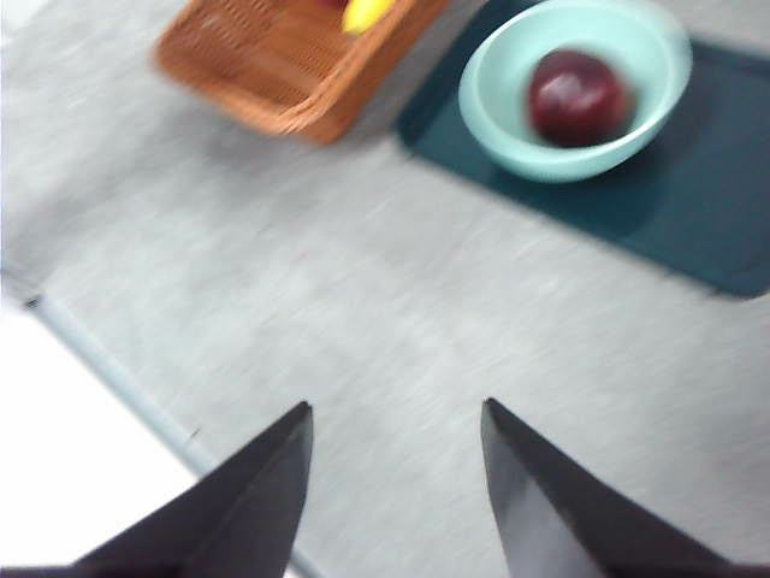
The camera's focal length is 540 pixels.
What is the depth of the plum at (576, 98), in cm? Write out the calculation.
Physical size ≈ 6.2 cm
Endpoints: (526, 98), (633, 98)
Size in the image = 633 - 526 = 107 px
Distance from the camera = focal length × physical size / size in the image = 540 × 6.2 / 107 = 31.3 cm
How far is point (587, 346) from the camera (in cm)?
31.0
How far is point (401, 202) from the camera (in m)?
0.39
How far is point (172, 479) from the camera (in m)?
0.36
